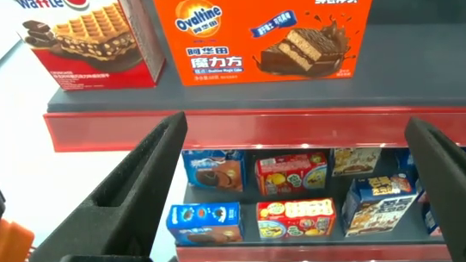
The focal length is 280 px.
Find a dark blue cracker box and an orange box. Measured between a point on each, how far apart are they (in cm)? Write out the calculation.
Dark blue cracker box: at (203, 224), depth ≈ 46.4 cm
Orange box: at (254, 32), depth ≈ 22.3 cm
Offset in the image plane ≈ 24.5 cm
Depth offset = 46.4 - 22.3 = 24.1 cm
Distance = √(offset in the image plane² + depth offset²) = √(24.5² + 24.1²) = 34.4 cm
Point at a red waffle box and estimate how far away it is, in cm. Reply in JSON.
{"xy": [85, 26], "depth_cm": 20.2}
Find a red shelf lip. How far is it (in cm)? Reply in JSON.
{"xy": [364, 127], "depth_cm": 24.3}
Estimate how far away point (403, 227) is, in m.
0.539
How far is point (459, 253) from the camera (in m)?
0.088
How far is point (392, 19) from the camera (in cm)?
32.1
